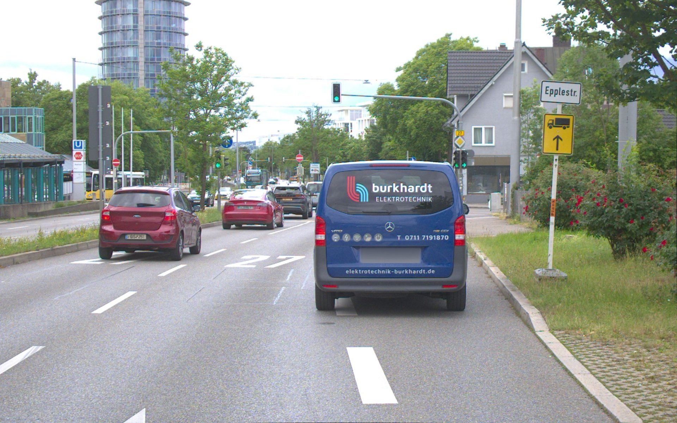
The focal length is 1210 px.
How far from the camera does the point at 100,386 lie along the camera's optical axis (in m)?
9.34

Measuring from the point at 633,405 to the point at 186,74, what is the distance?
4371 cm

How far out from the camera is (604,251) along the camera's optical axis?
23.5m

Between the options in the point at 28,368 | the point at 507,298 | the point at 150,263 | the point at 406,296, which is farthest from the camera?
the point at 150,263

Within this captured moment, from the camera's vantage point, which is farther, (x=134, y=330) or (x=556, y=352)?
(x=134, y=330)

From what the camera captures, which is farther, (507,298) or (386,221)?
(507,298)

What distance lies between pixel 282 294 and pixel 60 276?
4.35m

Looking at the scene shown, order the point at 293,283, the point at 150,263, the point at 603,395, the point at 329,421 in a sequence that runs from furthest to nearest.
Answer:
the point at 150,263 > the point at 293,283 > the point at 603,395 > the point at 329,421

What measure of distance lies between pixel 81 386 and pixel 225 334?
3508 millimetres

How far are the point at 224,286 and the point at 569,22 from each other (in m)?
6.66

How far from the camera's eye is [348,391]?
9.04 meters

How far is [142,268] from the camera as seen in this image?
22124 millimetres

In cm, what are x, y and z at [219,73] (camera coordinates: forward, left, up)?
(5277, 511, 579)

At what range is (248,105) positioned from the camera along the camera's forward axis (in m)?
50.6

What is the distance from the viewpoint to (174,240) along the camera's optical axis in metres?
23.7

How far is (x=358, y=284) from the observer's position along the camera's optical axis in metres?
13.8

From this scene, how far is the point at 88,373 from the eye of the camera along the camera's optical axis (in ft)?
32.3

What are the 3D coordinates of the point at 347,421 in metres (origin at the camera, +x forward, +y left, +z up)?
(7.96, -0.07, -1.40)

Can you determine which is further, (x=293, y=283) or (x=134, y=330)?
(x=293, y=283)

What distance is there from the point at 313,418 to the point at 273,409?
40cm

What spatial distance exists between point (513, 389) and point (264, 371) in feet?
6.72

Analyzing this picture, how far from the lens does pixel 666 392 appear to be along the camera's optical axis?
900 cm

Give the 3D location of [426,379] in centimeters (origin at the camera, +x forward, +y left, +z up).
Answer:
(974, -73, -138)
